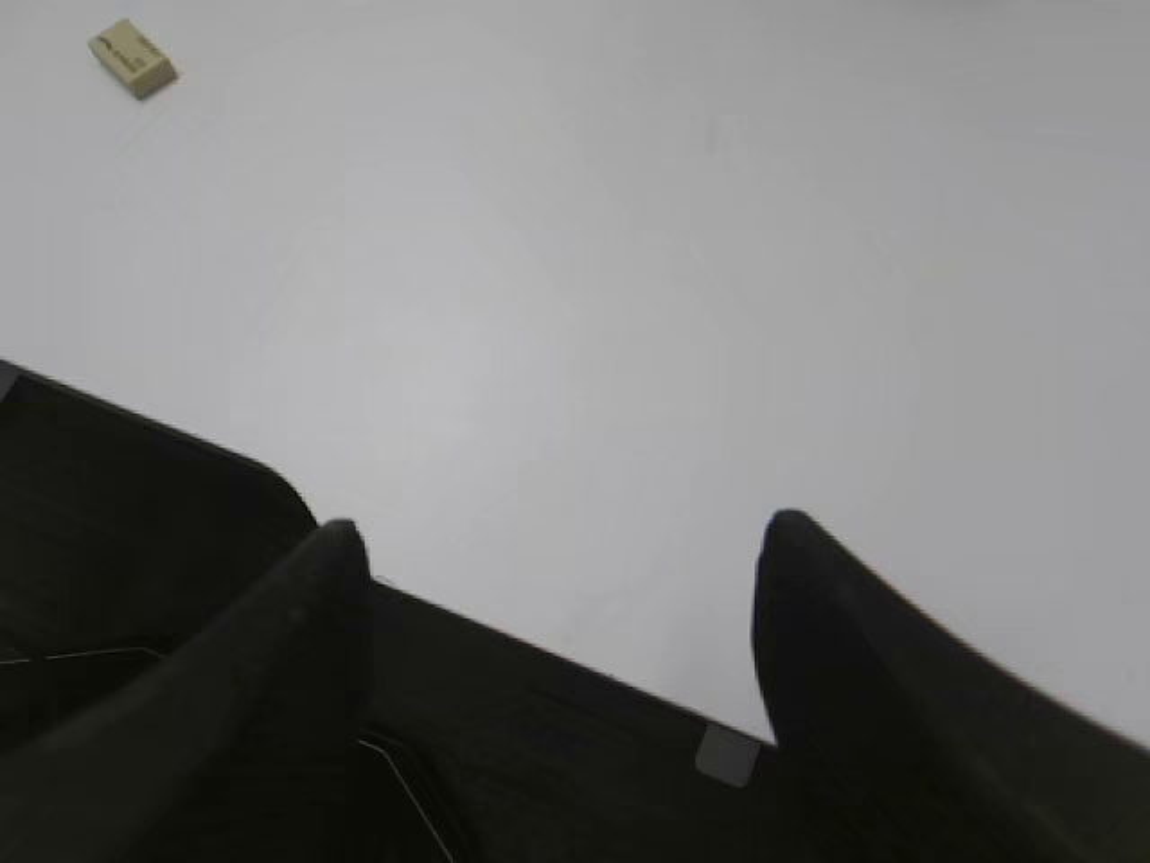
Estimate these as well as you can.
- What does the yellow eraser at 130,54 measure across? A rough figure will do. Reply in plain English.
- To grasp the yellow eraser at 130,54, the gripper must open about 2 centimeters.
